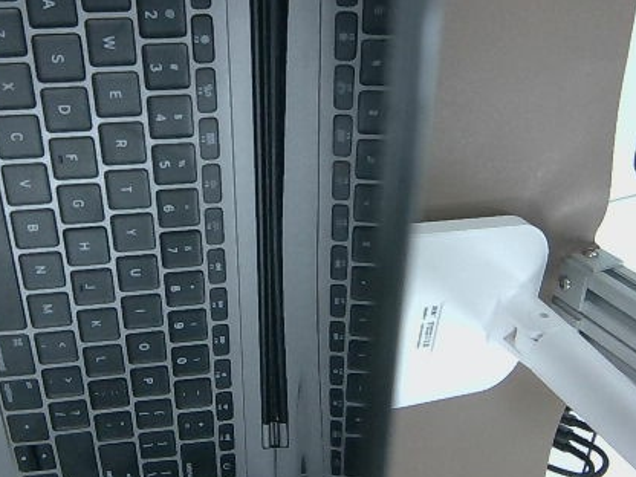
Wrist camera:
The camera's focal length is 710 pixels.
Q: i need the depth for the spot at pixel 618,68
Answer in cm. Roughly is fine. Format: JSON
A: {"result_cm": 41}
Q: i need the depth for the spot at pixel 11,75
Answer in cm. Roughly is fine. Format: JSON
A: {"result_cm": 24}
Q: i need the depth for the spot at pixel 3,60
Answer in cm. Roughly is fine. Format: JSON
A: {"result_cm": 24}
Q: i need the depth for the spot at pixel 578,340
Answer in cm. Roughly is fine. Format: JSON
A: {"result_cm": 39}
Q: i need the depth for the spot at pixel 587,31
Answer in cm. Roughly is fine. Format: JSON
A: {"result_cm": 39}
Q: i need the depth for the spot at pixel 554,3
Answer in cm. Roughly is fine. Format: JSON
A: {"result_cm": 37}
